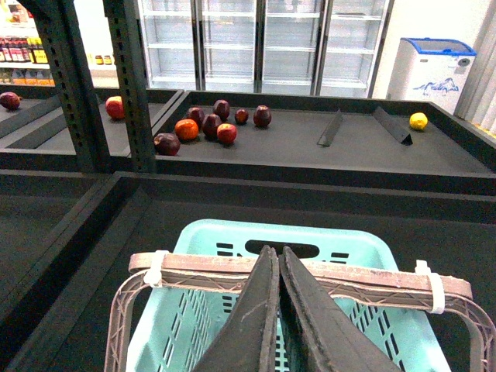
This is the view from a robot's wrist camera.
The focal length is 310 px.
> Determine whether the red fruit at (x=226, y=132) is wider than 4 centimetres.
Yep
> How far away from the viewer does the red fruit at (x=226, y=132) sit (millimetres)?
1141 millimetres
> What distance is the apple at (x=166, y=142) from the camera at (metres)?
1.011 metres
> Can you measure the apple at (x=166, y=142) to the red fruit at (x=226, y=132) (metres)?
0.237 metres
